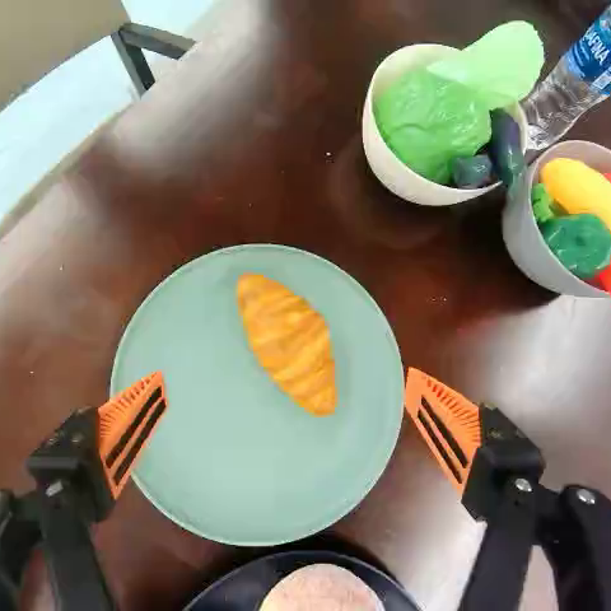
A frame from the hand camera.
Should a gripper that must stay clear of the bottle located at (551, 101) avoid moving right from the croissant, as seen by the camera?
yes
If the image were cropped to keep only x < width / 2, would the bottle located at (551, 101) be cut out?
yes
